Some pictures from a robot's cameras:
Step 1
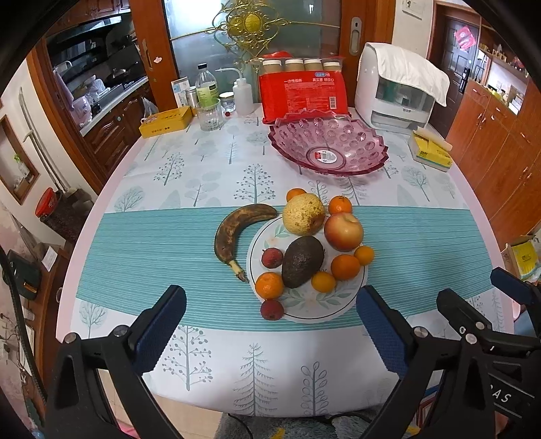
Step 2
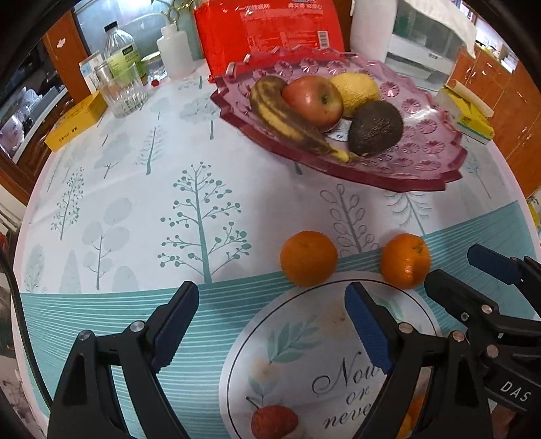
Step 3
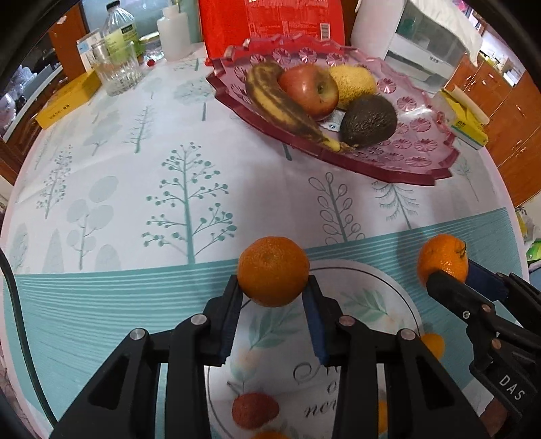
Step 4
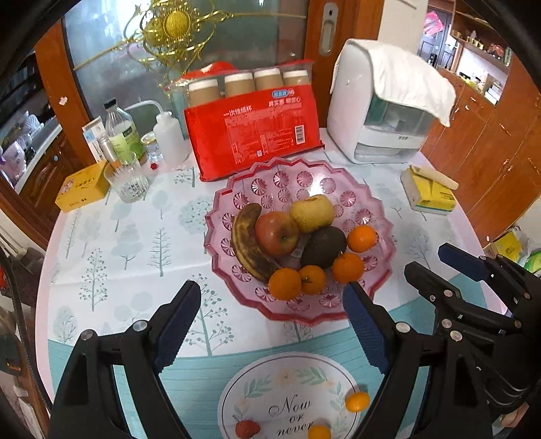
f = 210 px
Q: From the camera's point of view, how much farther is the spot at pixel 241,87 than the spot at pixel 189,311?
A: 22.2 cm
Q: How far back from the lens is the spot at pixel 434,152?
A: 146.4 cm
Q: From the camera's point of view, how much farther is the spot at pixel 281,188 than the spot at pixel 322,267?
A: 8.1 cm
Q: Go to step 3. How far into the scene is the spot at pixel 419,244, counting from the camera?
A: 17.4 cm
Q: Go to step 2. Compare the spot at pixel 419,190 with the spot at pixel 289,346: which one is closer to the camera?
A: the spot at pixel 419,190
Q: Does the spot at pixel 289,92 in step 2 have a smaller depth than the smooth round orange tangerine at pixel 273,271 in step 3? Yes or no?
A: no
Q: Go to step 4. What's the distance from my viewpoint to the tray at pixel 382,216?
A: 29.7 cm
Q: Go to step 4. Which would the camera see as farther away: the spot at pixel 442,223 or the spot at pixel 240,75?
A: the spot at pixel 442,223
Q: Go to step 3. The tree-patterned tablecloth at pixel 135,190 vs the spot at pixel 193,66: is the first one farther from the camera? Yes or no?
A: no
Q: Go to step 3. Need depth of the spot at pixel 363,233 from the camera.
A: 17.3 cm
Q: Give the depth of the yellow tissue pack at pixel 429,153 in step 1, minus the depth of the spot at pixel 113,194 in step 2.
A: 24.0 cm
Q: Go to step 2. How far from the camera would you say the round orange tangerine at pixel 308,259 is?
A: 13.2 cm
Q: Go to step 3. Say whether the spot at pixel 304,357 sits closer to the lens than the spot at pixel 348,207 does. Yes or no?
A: yes
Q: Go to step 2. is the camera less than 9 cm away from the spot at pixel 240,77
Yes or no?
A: no
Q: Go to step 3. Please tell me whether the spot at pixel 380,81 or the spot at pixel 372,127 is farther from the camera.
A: the spot at pixel 380,81
